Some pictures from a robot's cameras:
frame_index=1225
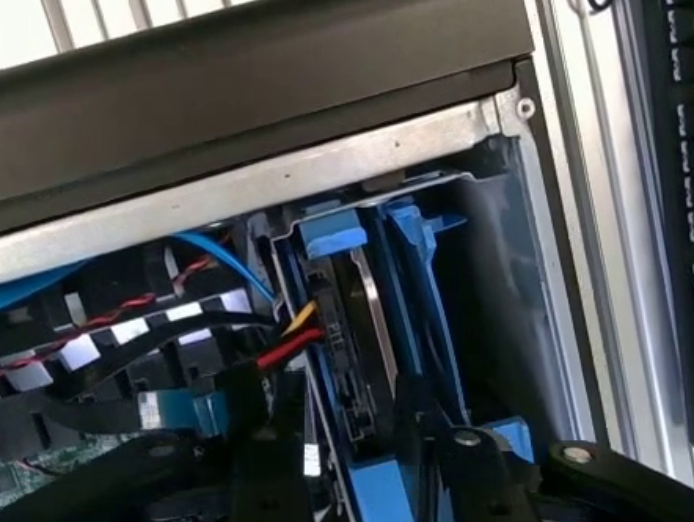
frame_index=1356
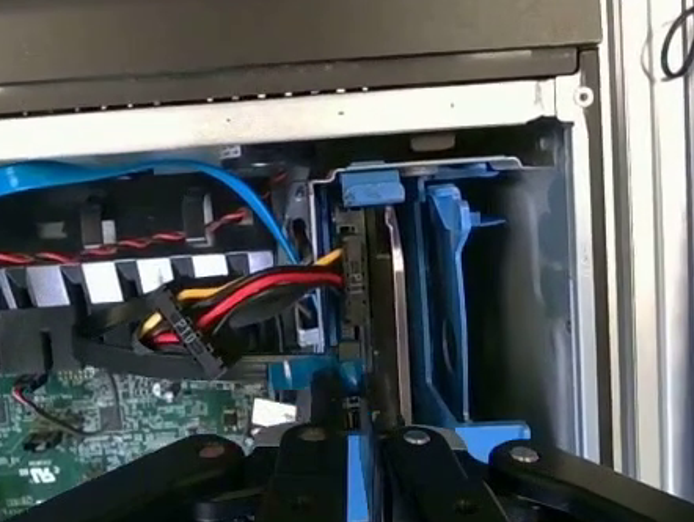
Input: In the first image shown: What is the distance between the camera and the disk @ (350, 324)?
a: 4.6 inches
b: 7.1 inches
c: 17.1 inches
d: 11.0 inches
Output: b
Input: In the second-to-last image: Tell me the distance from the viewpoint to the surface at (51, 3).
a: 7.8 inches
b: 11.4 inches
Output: b
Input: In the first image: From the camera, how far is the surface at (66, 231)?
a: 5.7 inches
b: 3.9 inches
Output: a
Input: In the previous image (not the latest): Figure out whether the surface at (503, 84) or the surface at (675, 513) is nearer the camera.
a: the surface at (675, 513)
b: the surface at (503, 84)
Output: a
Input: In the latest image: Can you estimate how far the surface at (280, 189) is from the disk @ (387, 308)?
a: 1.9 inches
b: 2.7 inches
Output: b
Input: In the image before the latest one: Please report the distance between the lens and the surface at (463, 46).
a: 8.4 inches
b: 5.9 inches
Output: b
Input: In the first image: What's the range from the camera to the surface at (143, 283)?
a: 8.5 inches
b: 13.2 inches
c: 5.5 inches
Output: a
